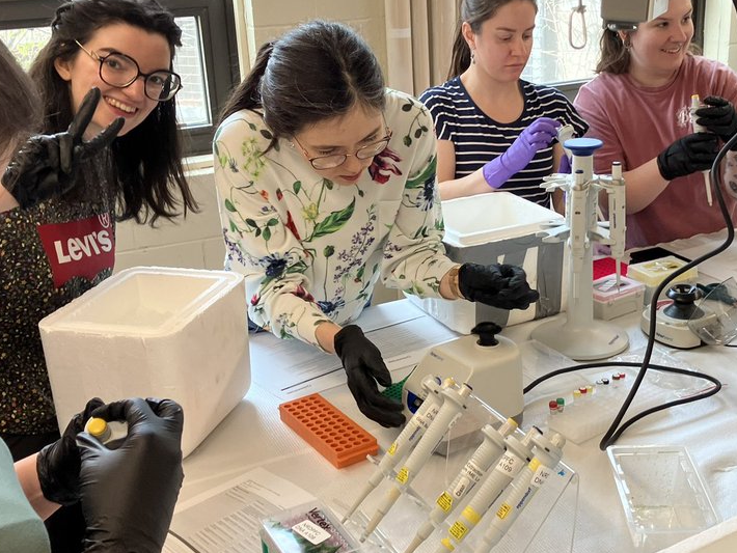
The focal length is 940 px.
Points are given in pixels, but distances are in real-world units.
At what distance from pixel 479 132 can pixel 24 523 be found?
1641mm

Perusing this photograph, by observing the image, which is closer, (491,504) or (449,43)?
(491,504)

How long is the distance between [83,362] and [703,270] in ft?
3.75

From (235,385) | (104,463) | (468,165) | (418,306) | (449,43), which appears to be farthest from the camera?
(449,43)

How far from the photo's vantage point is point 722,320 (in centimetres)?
152

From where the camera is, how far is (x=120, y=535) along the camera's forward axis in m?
0.80

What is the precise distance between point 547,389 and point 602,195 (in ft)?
1.04

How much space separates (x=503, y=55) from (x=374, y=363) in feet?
3.60

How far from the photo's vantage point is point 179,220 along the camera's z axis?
101 inches

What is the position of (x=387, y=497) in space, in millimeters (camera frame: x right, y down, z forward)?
(24, 261, 1113)

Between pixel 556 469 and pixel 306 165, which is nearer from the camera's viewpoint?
pixel 556 469

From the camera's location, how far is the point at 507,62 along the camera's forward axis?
2201mm

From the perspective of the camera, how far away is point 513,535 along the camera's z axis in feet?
3.32

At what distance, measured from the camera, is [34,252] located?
1.46 m

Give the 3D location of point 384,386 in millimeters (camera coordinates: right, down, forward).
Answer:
(25, 162, 1391)

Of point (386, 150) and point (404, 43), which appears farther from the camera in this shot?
point (404, 43)

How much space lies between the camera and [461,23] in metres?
2.32

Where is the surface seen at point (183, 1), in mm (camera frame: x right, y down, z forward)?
(-504, -756, 2644)

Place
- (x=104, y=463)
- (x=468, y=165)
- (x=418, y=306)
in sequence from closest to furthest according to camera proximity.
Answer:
1. (x=104, y=463)
2. (x=418, y=306)
3. (x=468, y=165)

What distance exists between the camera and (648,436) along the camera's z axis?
4.16 ft

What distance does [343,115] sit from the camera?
58.0 inches

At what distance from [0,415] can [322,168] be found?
2.01ft

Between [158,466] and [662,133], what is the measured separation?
5.87ft
